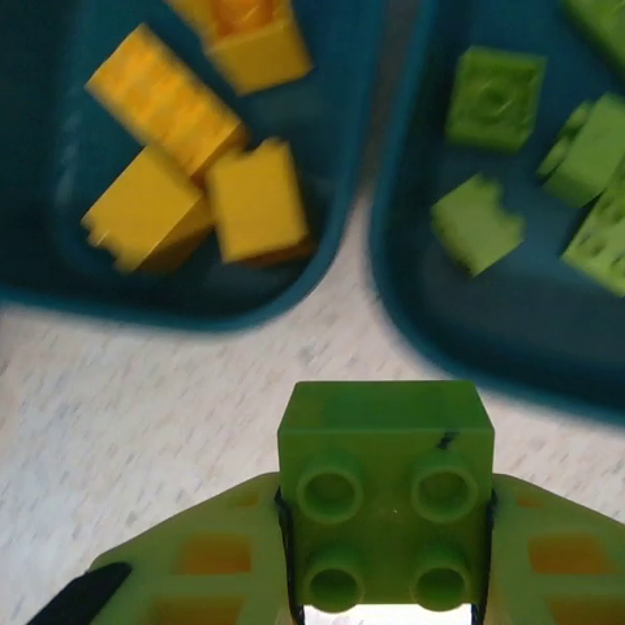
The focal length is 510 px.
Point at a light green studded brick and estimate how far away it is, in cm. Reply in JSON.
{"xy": [599, 133], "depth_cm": 19.3}
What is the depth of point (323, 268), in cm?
16.8
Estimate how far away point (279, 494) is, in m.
0.082
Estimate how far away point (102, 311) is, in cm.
17.6
